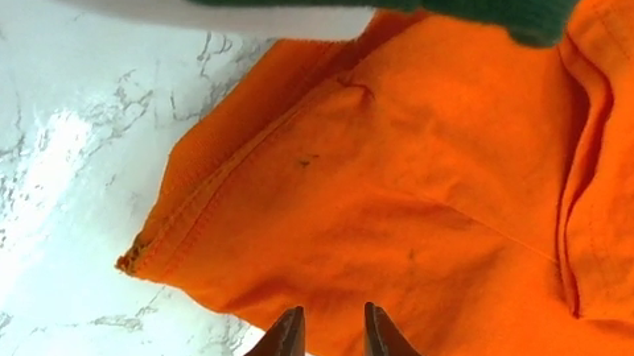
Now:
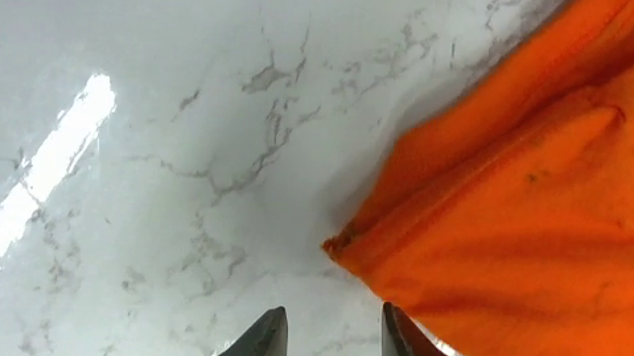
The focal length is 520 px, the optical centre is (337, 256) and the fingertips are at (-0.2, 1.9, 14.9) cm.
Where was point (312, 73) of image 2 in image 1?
[33, 146]
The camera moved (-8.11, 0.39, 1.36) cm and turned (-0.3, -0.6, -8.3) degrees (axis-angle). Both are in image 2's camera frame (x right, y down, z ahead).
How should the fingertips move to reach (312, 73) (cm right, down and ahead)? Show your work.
Same point in image 1: (33, 146)
Lens distortion: small
With the camera's turn undone = (33, 146) rotated by (0.3, 0.6, 8.3) degrees = (59, 102)
Disparity in x = 59 − 312 = -253 px
Pixels from centre = 59 − 337 = -278 px
Depth = (focal length × move right − pixels from centre × move ahead) / disparity = (520 × (-8.11) − (-278) × 1.36) / (-253) = (-4217.2 − (-378.08)) / (-253) = -3839.12 / (-253) = 15.2 cm
Right of the camera = (x − centre x) × depth / focal length = (312 − 337) × 15.2 / 520 = -0.7 cm
Down from the camera = (y − centre y) × depth / focal length = (73 − 256) × 15.2 / 520 = -5.3 cm
Offset = (right, down, depth) − fingertips = (-0.7, -5.3, 15.2) − (-0.2, 1.9, 14.9) = (-0.5, -7.2, 0.3) cm
Would the fingertips close on that exact spot? no
